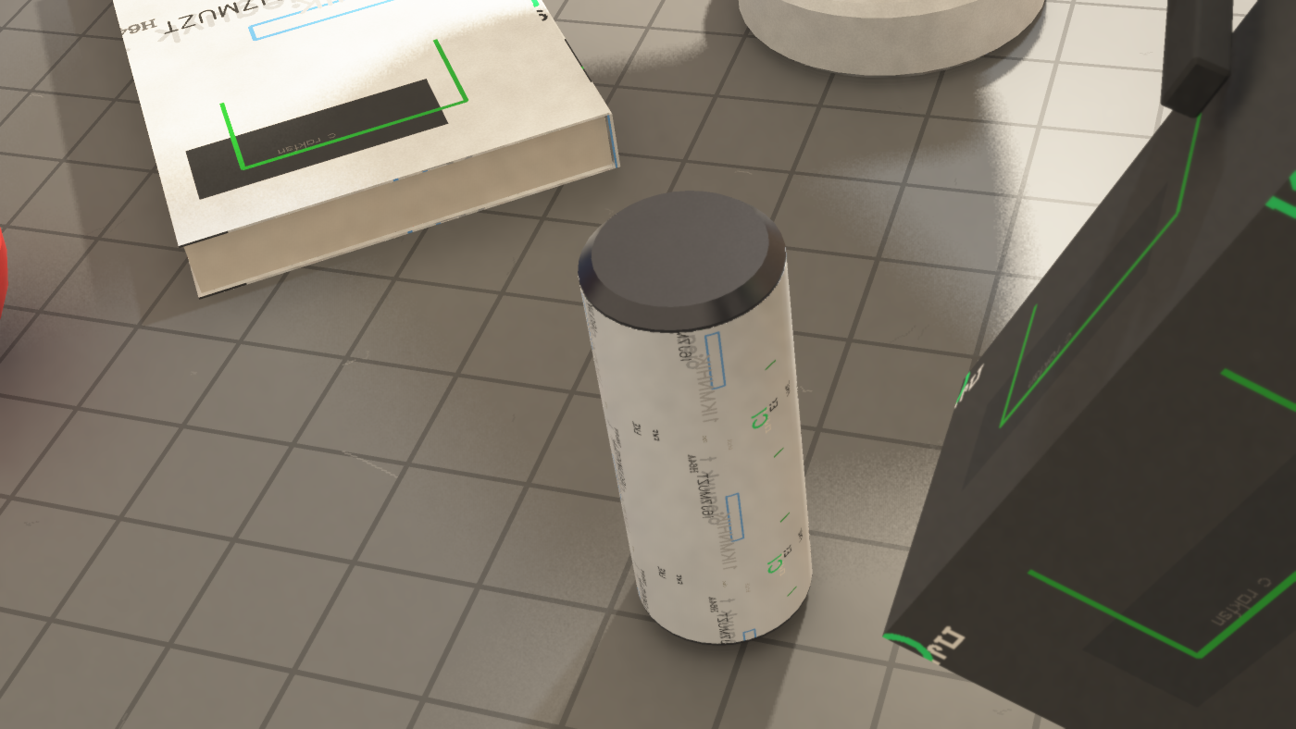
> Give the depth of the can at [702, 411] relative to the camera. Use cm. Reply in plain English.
The can at [702, 411] appears at a camera distance of 45.3cm.
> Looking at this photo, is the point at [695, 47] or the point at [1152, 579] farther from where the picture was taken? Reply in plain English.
Of the point at [695, 47] and the point at [1152, 579], the camera is farther from the point at [695, 47].
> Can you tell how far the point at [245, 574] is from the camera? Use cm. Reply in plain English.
The camera is separated from the point at [245, 574] by 56.7cm.
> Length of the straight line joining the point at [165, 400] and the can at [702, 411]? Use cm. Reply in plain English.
Straight-line distance, the point at [165, 400] to the can at [702, 411]: 25.6cm.
